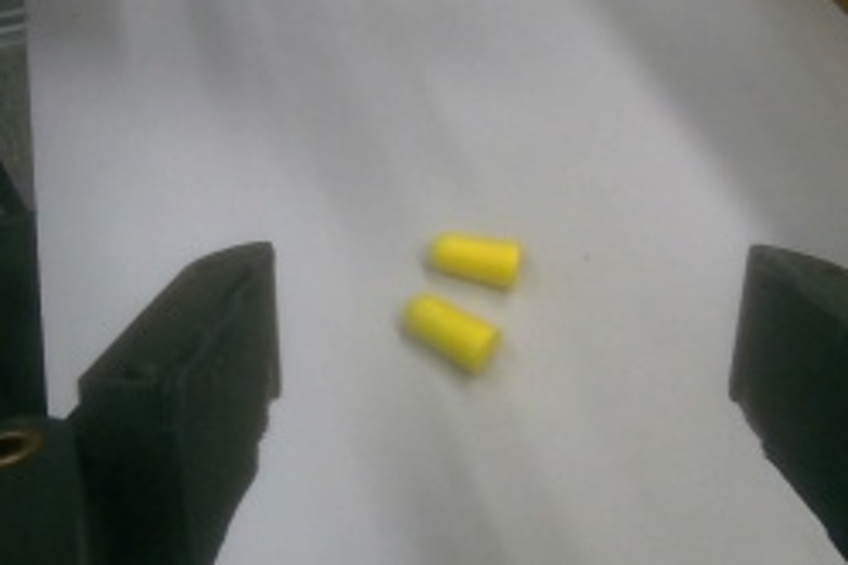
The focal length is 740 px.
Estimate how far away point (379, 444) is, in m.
0.175
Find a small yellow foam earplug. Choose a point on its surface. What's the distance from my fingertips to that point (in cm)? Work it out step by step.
Where the fingertips would meet: pixel (496, 281), depth ≈ 11.2 cm
Small yellow foam earplug: pixel (441, 325), depth ≈ 18.2 cm
Forward = object depth - fingertip depth = 18.2 - 11.2 = 7.0 cm
Right of the fingertips ≈ -0.8 cm
Down from the fingertips ≈ 1.5 cm
Straight-line distance = sqrt(forward^2 + right^2 + down^2) = sqrt(7.0^2 + (-0.8)^2 + 1.5^2) = 7.2 cm
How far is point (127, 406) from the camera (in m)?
0.066
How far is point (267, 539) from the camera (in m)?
0.162
